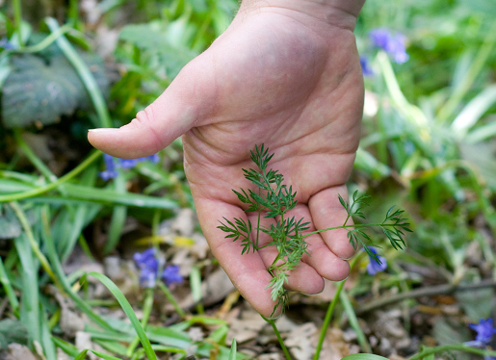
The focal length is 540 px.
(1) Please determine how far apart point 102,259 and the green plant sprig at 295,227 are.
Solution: 21.9 cm
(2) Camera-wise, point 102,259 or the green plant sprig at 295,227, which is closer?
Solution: The green plant sprig at 295,227
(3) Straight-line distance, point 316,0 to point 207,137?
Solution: 12.3 cm
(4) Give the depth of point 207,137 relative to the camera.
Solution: 32.3 cm
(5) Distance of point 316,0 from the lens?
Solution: 35.8 cm
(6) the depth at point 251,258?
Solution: 31.8 cm
